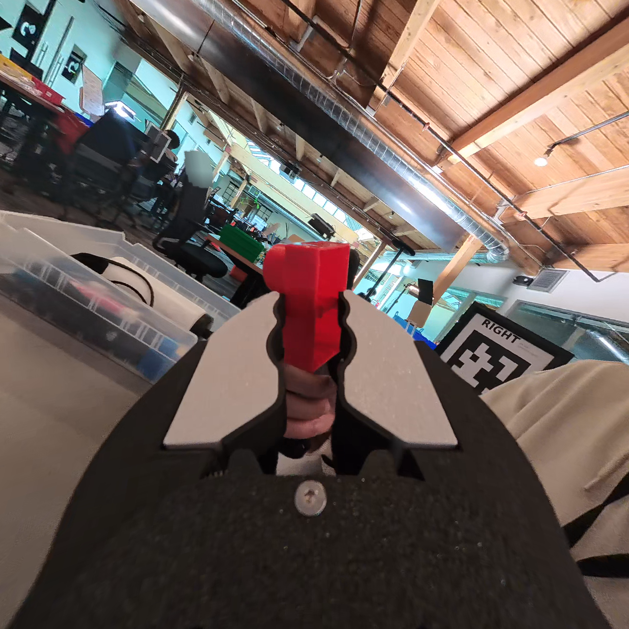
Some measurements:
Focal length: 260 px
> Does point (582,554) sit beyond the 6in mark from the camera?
yes
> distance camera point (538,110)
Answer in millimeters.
roughly 2237mm
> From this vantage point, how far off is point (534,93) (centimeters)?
roughly 232cm
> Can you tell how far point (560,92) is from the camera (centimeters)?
roughly 202cm
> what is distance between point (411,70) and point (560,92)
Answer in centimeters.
roughly 176cm
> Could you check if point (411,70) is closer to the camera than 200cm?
no
